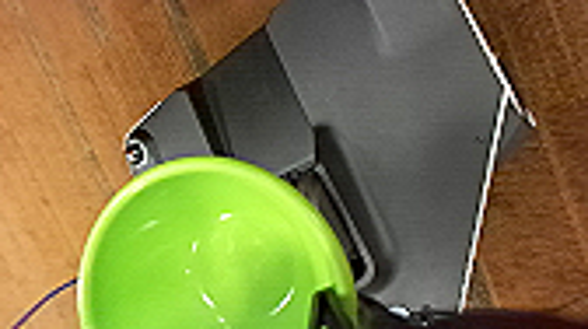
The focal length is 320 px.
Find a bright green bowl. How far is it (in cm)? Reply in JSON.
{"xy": [211, 253], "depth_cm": 16.0}
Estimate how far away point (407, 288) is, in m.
0.411
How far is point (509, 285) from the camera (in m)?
0.675
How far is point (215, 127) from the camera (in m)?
0.570
